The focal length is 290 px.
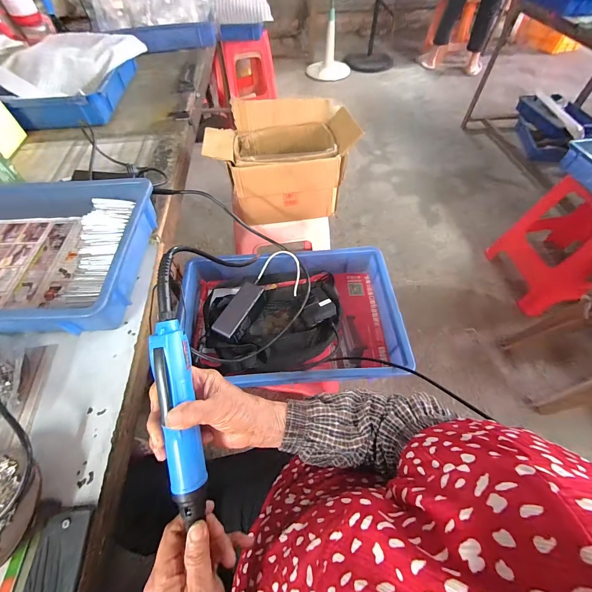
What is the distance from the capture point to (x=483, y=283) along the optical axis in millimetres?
1222

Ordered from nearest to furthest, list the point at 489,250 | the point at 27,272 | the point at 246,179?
the point at 27,272, the point at 246,179, the point at 489,250

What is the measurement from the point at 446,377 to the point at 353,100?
2.17m

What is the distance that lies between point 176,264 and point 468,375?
3.395 ft

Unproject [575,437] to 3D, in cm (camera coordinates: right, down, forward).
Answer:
(88.3, 44.8, 90.6)

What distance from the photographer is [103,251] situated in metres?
0.51

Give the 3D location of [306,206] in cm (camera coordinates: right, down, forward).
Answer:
(2.7, -23.4, 74.6)

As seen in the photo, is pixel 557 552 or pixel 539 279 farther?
pixel 539 279

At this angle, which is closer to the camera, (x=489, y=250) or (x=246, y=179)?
(x=246, y=179)

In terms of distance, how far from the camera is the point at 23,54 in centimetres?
82.0

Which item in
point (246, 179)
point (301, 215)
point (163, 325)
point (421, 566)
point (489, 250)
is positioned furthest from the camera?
point (489, 250)

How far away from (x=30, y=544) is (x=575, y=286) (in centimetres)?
150.6

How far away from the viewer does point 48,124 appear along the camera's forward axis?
2.425 feet

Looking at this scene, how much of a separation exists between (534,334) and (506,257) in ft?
1.12

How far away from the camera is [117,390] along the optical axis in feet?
1.27

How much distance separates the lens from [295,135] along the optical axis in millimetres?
737

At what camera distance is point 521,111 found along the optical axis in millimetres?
2032

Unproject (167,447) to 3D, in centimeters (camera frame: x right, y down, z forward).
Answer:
(-12.4, 14.6, 27.6)

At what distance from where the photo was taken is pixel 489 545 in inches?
5.98

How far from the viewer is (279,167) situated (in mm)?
662

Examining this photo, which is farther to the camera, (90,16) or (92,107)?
(90,16)

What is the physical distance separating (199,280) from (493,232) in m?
1.50

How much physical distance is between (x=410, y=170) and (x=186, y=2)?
1245 mm
